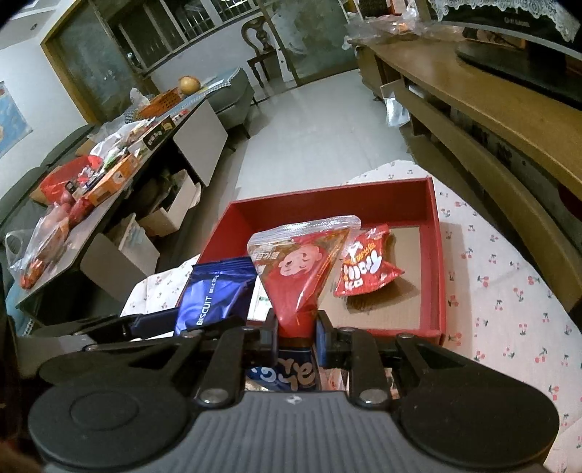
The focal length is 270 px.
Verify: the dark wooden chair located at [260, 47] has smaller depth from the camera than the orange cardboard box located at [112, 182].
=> No
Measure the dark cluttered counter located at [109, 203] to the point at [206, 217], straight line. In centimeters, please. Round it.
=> Around 57 centimeters.
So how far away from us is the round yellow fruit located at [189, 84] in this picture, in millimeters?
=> Roughly 1468 millimeters from the viewpoint.
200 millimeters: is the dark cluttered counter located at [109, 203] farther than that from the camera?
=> Yes
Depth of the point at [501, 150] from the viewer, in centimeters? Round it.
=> That's 30 centimeters.
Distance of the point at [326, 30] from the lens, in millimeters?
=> 1851 millimeters, roughly.
